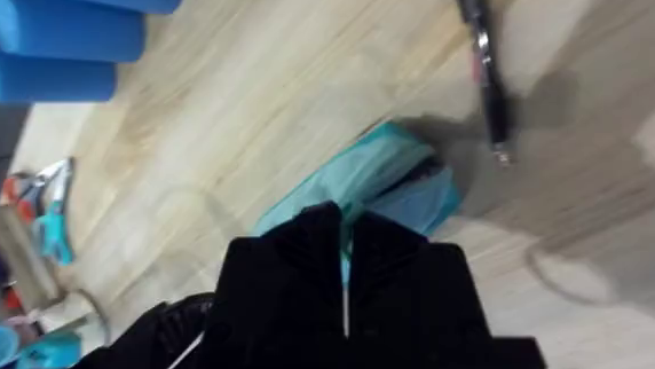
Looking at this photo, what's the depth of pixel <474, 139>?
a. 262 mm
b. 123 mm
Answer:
a. 262 mm
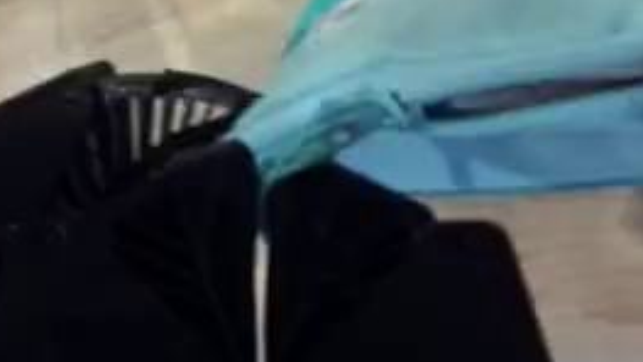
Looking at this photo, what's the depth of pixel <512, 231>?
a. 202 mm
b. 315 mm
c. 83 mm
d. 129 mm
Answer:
b. 315 mm
